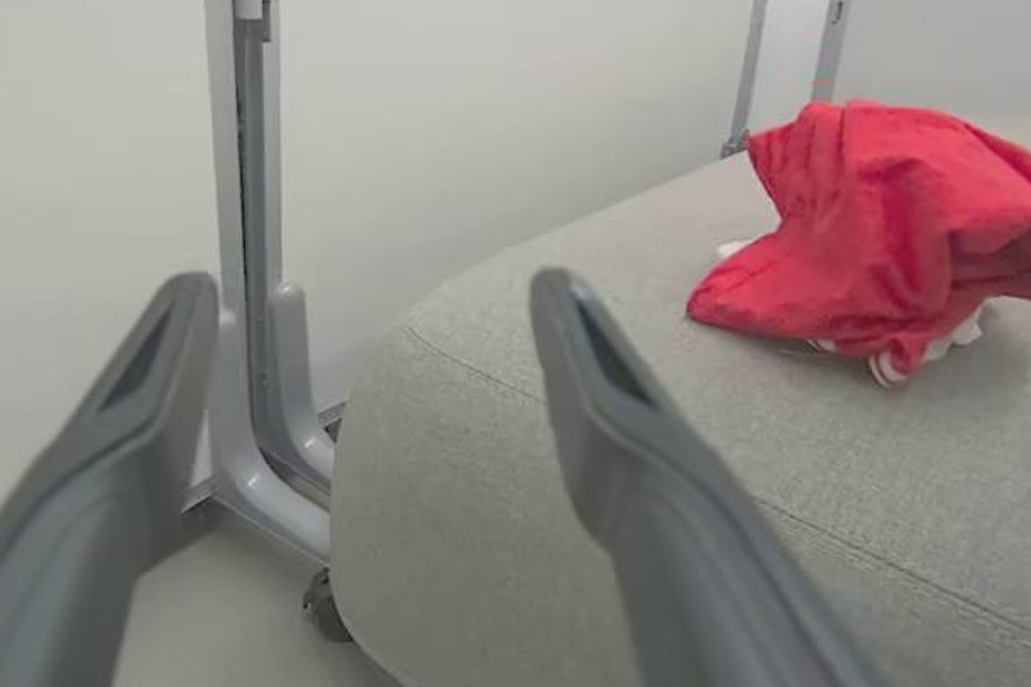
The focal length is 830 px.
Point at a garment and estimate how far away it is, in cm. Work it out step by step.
Pixel: (891, 227)
Edge pixels: (866, 357), (944, 114)
Size in the image = √((944 - 866)² + (357 - 114)²) = 255 px
Physical size ≈ 12.0 cm
Distance from the camera = focal length × physical size / size in the image = 830 × 12.0 / 255 = 39.1 cm
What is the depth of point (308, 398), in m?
0.824
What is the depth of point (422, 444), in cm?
47.2
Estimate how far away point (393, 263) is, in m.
0.898
